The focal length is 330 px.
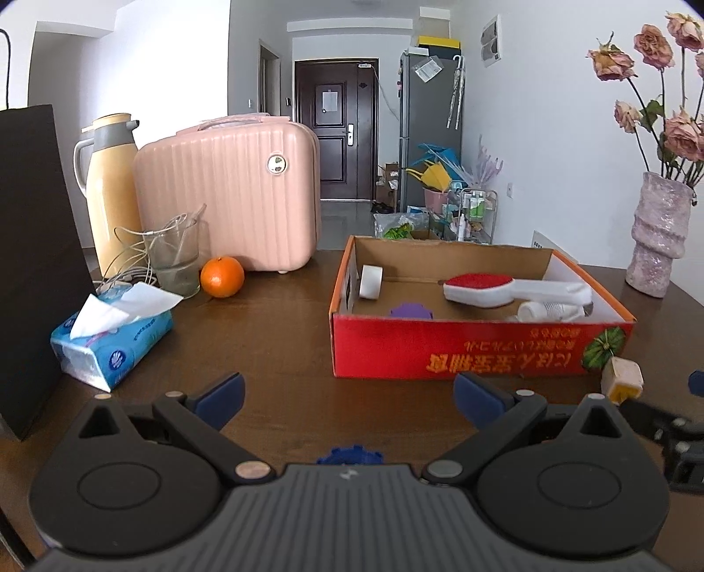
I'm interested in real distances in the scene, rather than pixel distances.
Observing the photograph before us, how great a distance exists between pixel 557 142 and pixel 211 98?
2.492 metres

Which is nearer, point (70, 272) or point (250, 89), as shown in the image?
point (70, 272)

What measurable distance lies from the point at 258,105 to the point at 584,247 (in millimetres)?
3211

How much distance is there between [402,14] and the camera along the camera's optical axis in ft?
9.908

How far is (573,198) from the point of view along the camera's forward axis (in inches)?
42.10

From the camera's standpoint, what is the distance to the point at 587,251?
993 millimetres

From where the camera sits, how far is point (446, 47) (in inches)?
91.83

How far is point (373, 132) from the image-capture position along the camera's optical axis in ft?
14.026

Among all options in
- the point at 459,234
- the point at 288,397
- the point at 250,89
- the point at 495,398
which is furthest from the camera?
the point at 250,89

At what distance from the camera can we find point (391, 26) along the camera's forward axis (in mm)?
3279

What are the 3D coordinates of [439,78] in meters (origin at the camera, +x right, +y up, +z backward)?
(0.802, 1.935, -2.419)

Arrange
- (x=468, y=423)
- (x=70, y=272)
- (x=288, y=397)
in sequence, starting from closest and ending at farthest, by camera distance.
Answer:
1. (x=468, y=423)
2. (x=288, y=397)
3. (x=70, y=272)

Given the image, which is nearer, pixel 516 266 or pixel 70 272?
pixel 70 272

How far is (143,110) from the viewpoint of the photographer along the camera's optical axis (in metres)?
2.201

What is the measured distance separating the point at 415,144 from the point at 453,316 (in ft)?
9.055

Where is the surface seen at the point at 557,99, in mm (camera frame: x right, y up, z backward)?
(919, 860, -1054)

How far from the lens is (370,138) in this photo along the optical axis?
4.321 m

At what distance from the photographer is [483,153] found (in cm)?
213.0

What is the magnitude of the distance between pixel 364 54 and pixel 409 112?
2.047m

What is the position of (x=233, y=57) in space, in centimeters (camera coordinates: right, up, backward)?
(-99.3, 201.1, -214.2)

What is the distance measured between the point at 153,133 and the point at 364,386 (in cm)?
308.5

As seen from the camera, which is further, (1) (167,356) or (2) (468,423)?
(1) (167,356)

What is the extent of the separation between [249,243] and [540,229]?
1397mm
